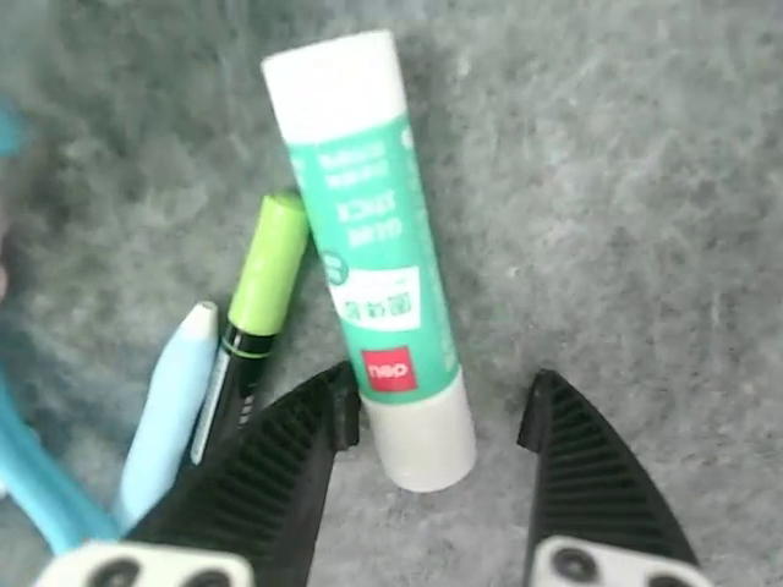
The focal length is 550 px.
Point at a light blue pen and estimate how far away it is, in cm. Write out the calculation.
Pixel: (165, 405)
Opposite edges: (143, 409), (194, 425)
Span in pixels = sqrt((194 - 143)**2 + (425 - 409)**2) = 53 px
Physical span ~ 1.0 cm
Depth = focal length * physical span / span in pixels = 550 * 1.0 / 53 = 10.4 cm
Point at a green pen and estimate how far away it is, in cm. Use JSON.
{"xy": [258, 307], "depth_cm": 10.0}
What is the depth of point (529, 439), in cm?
11.2
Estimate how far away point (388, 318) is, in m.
0.090
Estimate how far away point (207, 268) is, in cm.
10.6
